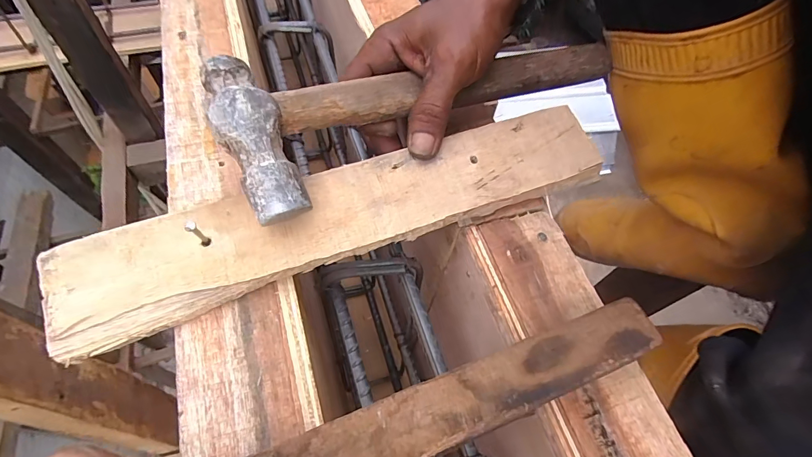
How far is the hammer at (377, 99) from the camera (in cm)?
27.1
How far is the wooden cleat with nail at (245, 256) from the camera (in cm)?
24.8
